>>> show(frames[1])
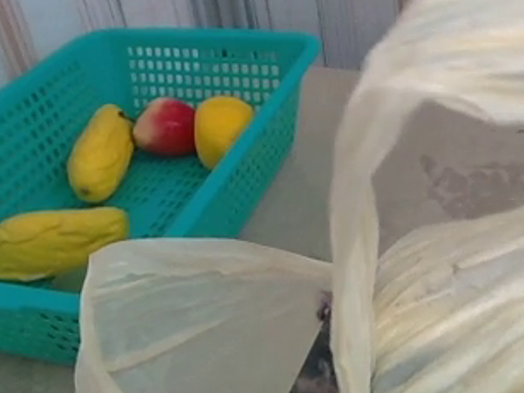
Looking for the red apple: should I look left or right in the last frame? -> left
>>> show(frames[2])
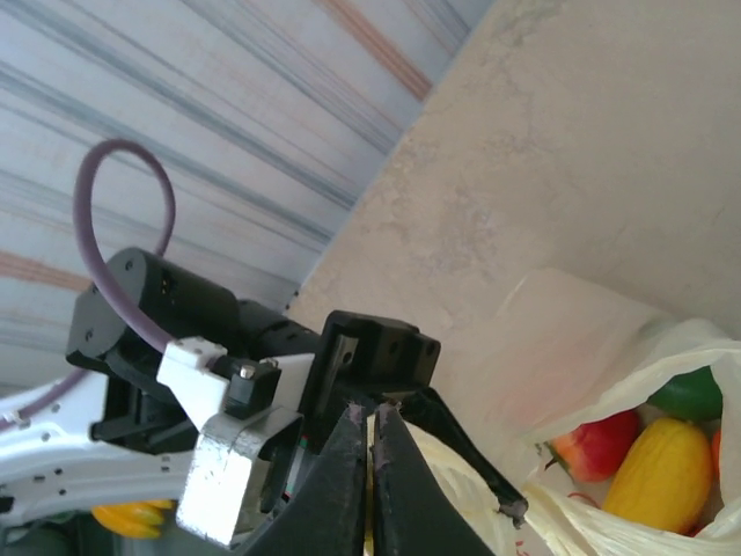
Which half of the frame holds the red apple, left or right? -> right
